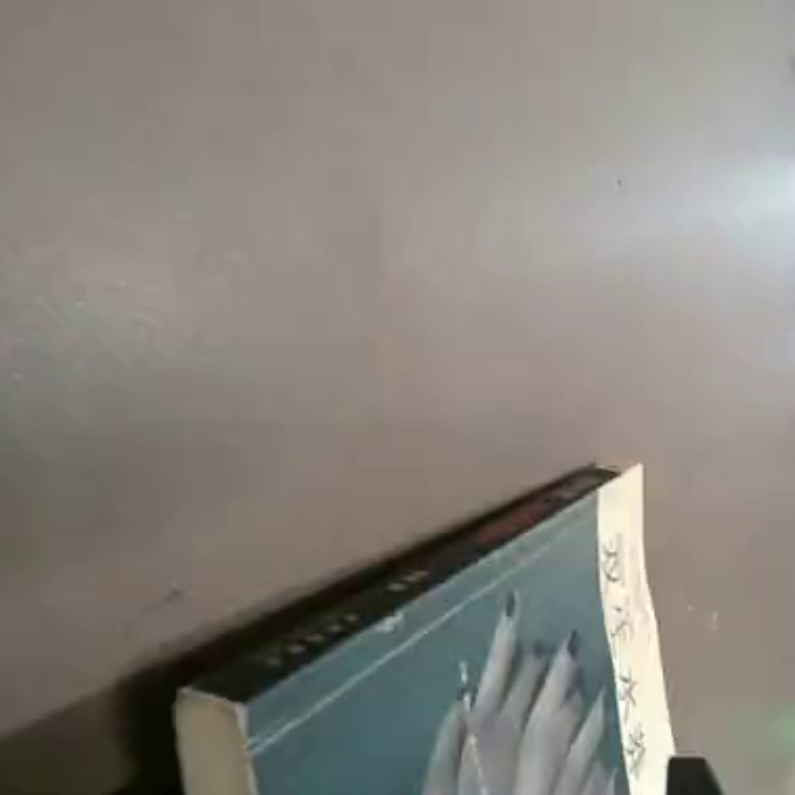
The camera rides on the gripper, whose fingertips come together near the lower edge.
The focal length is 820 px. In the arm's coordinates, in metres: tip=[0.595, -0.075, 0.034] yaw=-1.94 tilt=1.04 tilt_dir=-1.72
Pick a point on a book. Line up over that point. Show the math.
Book: pixel (426, 770)
Going straight down, the gripper lands at: (429, 770)
Gap right in the image ≈ 0.000 m
Gap up in the image ≈ 0.001 m
Image right, in the arm's axes = (cos(yaw), sin(yaw)) = (cos(-1.94), sin(-1.94)) = (-0.361, -0.933)
Image up, in the arm's axes = (-sin(yaw), cos(yaw)) = (0.933, -0.361)
Move = gap right × image right + gap up × image up = 0.000 × (-0.361, -0.933) + 0.001 × (0.933, -0.361) = (0.001, 0.000) m
Goal = tip + move = (0.595, -0.075) + (0.001, 0.000) = (0.596, -0.075) m
Length of the move = √(0.001² + 0.000²) = 0.001 m
Lined up to begin with (within 0.02 m)? 0.001 < 0.02, so yes
